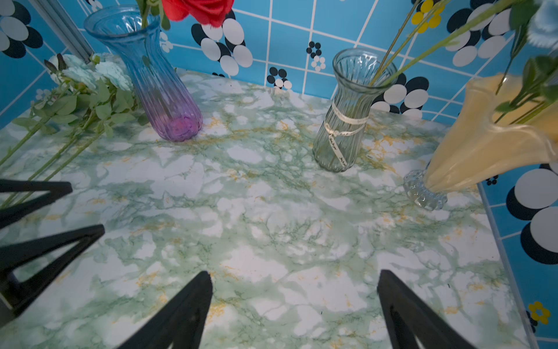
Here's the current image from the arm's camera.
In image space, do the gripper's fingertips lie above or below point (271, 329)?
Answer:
Above.
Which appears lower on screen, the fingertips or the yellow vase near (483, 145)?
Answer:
The fingertips.
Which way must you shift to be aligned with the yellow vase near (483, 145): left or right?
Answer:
Right.
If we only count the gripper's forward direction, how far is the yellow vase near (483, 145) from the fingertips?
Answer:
18.9 centimetres.
